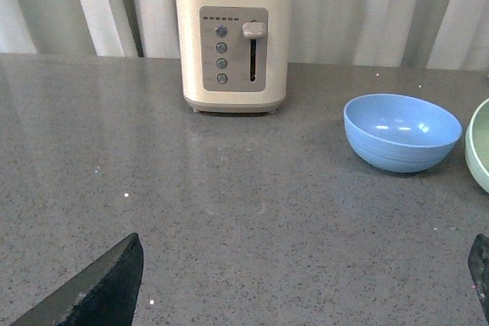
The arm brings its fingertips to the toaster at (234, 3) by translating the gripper five centimetres left, zero centimetres up and forty-four centimetres forward.
